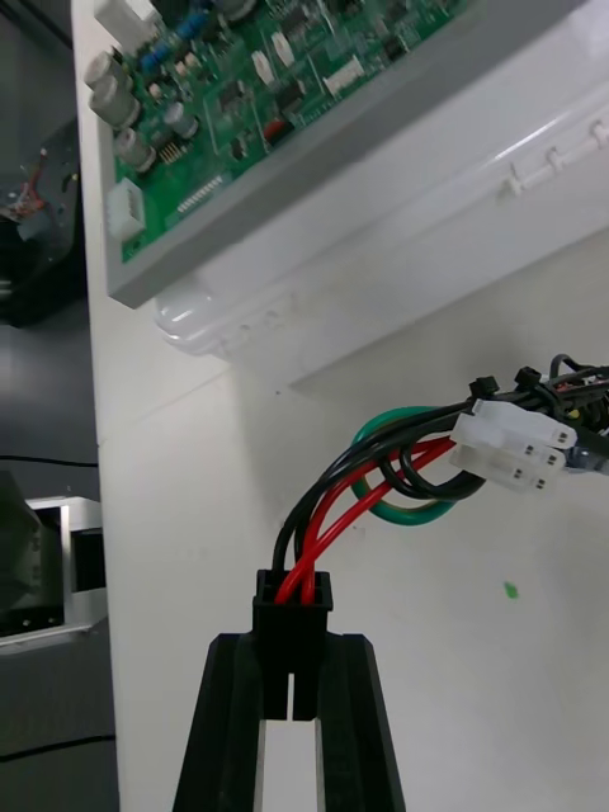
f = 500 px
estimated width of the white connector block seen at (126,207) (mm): 14
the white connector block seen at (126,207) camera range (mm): 201
